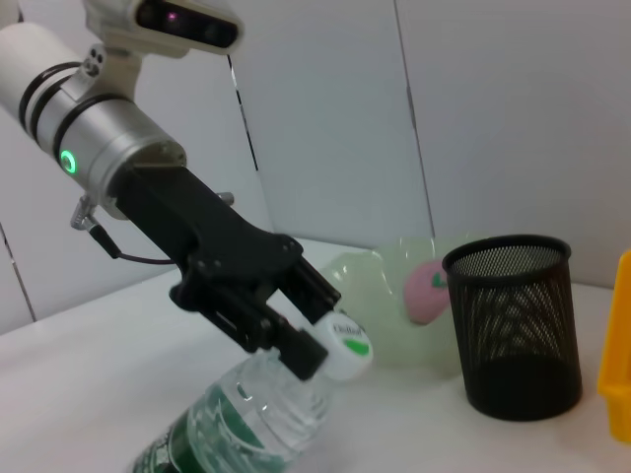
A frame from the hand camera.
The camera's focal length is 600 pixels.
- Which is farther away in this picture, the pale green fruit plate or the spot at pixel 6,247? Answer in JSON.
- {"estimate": "spot at pixel 6,247"}
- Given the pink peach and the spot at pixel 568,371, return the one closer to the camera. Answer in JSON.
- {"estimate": "spot at pixel 568,371"}
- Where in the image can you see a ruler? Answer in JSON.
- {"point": null}
